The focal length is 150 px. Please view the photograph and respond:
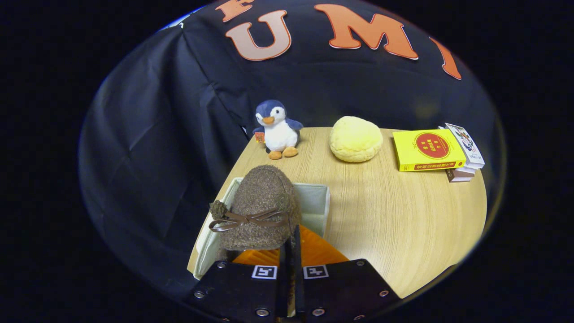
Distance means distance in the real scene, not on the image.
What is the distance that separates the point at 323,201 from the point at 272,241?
174 millimetres

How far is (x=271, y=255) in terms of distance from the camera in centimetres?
8.8

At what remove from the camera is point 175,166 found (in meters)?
0.607

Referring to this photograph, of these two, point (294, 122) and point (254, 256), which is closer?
point (254, 256)

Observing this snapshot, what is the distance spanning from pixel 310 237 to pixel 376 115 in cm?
63.6

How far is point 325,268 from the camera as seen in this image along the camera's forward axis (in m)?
0.063

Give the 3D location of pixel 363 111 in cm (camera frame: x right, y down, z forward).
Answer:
(31.5, -27.7, 53.8)

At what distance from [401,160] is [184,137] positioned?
0.987m

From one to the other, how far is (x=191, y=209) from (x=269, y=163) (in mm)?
618

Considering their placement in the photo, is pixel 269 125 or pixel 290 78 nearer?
pixel 269 125

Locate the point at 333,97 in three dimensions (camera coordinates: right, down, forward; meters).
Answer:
(0.180, -0.342, 0.542)

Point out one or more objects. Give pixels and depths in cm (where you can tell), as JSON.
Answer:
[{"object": "brown fuzzy shoe", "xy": [260, 208]}, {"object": "open storage box", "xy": [314, 199], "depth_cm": 26.1}, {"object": "plush penguin", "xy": [276, 129], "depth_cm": 46.8}, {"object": "yellow cushion", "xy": [355, 138], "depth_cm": 37.0}, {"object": "tabletop", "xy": [403, 215], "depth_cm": 28.3}]

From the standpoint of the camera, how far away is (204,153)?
79.7 cm

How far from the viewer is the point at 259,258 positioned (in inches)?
3.19

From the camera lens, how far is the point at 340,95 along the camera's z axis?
1.711 feet

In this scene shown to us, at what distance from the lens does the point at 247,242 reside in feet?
0.327

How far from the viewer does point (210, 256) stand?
199mm
